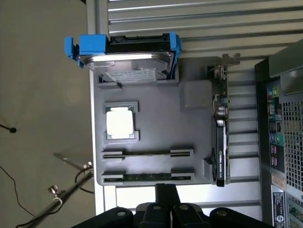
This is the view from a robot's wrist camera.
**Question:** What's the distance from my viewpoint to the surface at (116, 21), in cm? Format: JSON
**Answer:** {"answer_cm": 37.5}

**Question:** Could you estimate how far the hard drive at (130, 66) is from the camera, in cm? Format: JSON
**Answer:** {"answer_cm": 24.3}

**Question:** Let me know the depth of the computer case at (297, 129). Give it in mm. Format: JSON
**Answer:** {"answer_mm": 270}

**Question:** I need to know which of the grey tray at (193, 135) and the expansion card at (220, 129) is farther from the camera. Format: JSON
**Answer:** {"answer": "grey tray"}

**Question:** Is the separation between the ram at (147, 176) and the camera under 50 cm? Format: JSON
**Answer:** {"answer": true}

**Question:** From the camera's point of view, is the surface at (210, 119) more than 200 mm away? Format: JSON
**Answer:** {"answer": true}

